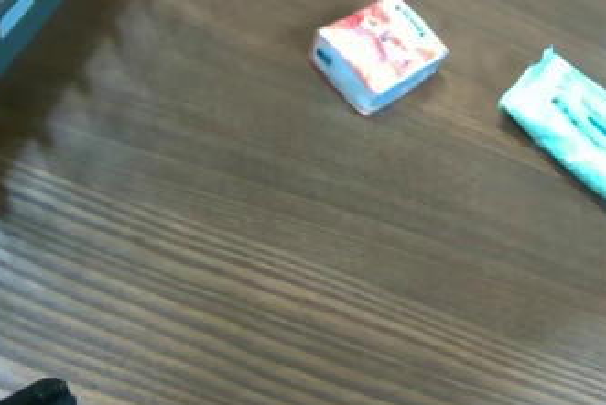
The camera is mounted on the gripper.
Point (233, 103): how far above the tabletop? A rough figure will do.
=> 0 in.
